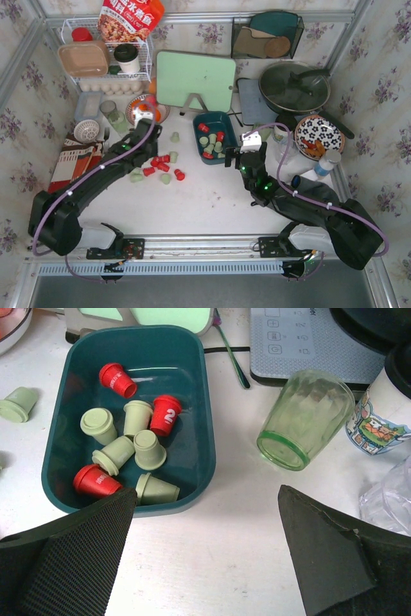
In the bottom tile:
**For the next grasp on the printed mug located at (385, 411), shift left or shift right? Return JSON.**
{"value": "right"}

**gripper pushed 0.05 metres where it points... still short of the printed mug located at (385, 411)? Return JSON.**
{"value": true}

